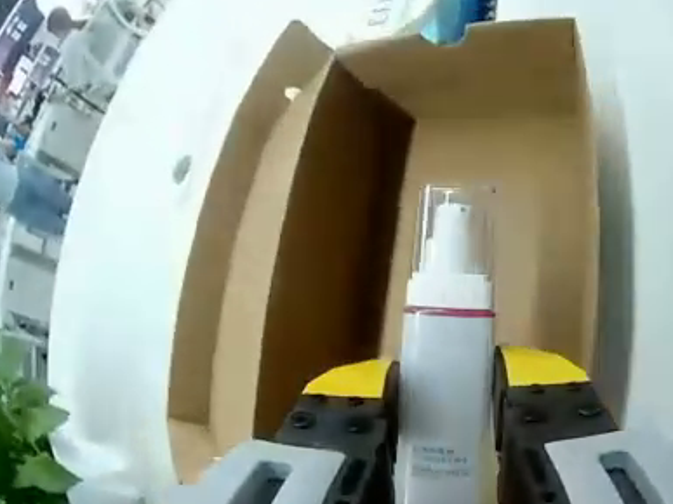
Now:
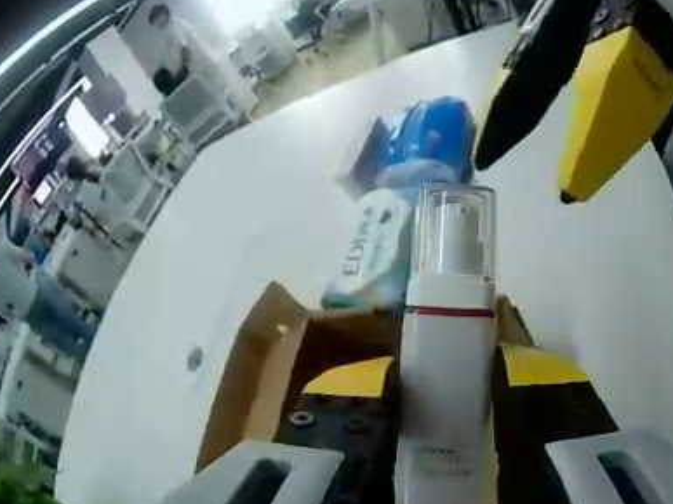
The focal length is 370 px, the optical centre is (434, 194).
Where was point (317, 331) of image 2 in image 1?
[342, 76]
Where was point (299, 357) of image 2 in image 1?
[321, 99]
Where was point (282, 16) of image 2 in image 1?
out of view
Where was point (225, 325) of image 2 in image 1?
[217, 117]
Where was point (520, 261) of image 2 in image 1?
hidden
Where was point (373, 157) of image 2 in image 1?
out of view
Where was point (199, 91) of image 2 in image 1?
out of view
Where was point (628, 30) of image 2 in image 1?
moved
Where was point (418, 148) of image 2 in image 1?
out of view
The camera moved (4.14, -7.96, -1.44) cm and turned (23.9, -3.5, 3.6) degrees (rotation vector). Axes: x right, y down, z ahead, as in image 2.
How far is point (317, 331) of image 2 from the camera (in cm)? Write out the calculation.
In image 1: (342, 76)
Lens distortion: too large to triangulate
Depth by eye ~ 25.7 cm
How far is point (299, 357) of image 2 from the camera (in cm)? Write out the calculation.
In image 1: (321, 99)
Lens distortion: too large to triangulate
Depth by eye ~ 23.6 cm
